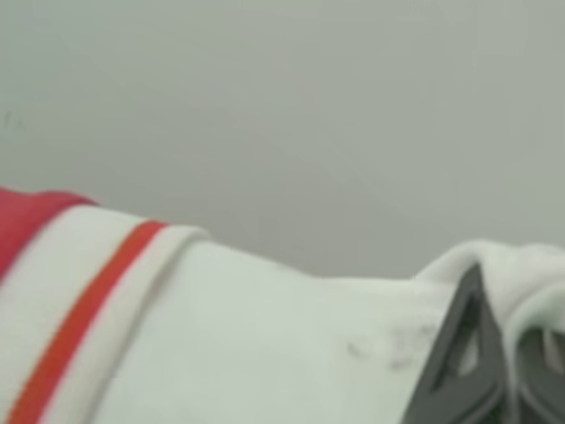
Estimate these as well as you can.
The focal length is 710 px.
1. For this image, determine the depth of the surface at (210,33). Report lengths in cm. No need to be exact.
56 cm.
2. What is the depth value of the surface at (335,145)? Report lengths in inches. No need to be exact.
22 in.
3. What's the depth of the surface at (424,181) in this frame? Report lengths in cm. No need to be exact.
53 cm.
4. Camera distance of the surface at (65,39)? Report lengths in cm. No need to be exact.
61 cm.
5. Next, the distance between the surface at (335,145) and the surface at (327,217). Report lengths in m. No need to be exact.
0.06 m.
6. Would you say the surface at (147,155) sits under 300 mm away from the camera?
No.
